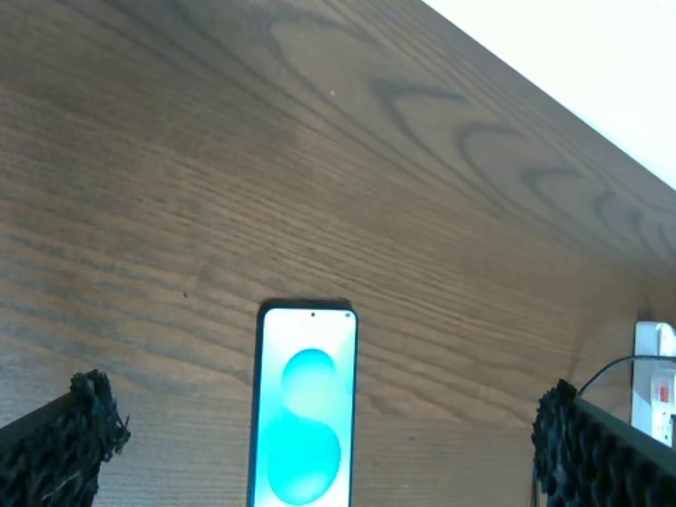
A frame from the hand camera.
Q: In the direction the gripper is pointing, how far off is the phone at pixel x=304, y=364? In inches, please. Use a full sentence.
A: In the gripper's forward direction, the gap from the tips to the phone measures 7 inches.
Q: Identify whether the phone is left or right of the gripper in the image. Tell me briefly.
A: The phone lies to the gripper's left.
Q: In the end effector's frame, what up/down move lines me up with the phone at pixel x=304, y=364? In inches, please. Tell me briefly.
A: You'd move 5 inches down.
